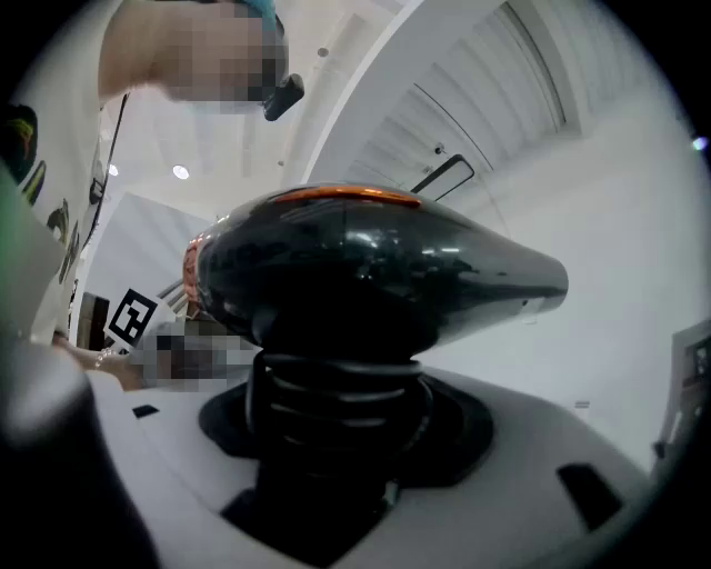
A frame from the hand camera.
Q: Do you think the spot at (451, 199) or the spot at (501, 226) is closer to the camera?
A: The spot at (501, 226)
Q: Estimate the real-world distance between the spot at (501, 226) and the spot at (388, 176). (in centimetres)
A: 103 cm
Q: Distance of the spot at (413, 172) from camera < 200 cm? Yes or no?
A: Yes
Q: Compared with the spot at (388, 176), is the spot at (436, 193) closer to the camera? Yes or no?
A: Yes
Q: What's the 3D distance the spot at (451, 199) to the spot at (436, 193)? (in centimetres)
A: 63 cm
Q: I want to know how far the spot at (471, 151) is from the spot at (396, 135). (in centimetres)
A: 64 cm
Q: Given 54 cm, is the spot at (471, 151) nearer the camera than that? Yes or no?
A: No
